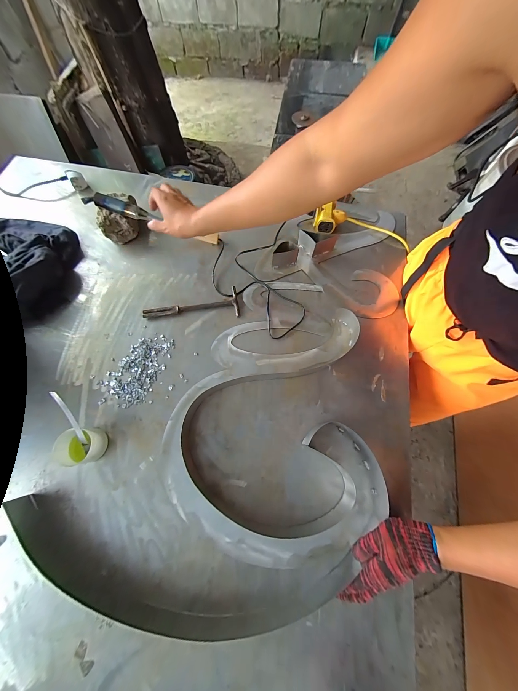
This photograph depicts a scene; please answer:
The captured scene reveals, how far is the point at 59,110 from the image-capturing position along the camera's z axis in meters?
1.080

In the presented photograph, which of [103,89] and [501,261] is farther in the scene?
[103,89]

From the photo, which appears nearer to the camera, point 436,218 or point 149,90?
point 149,90

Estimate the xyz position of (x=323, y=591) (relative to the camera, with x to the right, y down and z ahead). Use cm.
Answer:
(10.2, 38.7, 36.7)

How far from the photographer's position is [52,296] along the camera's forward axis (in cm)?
55.0

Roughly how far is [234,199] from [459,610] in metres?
1.674

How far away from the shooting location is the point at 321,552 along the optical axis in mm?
405

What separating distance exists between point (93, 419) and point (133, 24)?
5.006 feet

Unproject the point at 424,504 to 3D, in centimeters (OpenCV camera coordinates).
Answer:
(72.9, 70.2, 103.0)

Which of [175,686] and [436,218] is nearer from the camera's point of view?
[175,686]

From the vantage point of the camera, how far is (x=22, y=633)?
0.377m

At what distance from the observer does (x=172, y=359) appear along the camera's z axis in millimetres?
525

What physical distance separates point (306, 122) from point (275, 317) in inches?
37.34

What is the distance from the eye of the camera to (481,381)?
46.9 centimetres

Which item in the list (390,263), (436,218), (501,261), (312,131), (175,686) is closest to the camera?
(501,261)

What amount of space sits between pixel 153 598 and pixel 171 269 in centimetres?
65.9

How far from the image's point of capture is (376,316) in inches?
22.13

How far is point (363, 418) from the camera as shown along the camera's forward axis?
1.577 feet

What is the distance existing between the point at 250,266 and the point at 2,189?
30.41 inches

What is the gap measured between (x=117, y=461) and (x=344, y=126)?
62.5 centimetres

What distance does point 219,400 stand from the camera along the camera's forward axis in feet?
1.593

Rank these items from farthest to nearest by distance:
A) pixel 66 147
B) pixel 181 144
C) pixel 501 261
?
1. pixel 181 144
2. pixel 66 147
3. pixel 501 261

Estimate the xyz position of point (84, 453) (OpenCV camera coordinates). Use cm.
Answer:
(-32.5, 20.2, 43.6)
